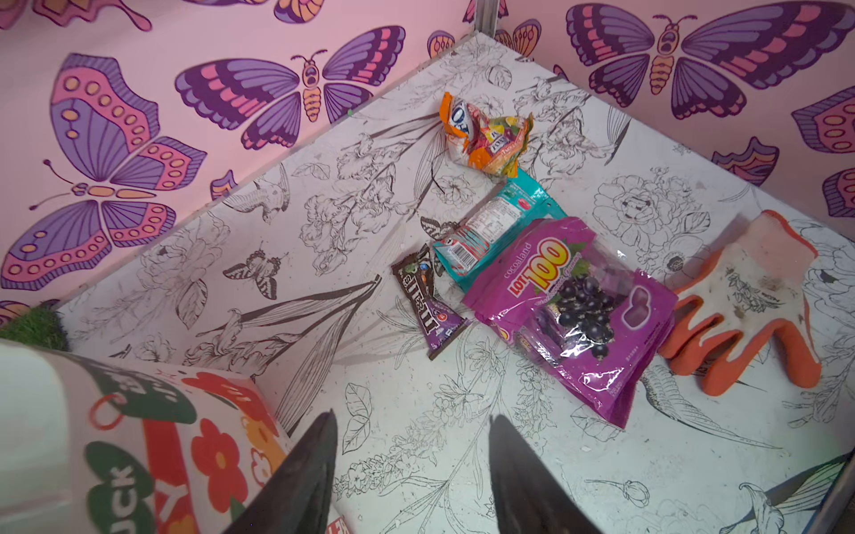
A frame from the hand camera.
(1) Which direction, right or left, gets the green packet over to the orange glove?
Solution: right
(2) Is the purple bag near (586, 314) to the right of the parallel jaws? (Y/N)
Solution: Y
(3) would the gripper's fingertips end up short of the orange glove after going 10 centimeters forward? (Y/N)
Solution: Y
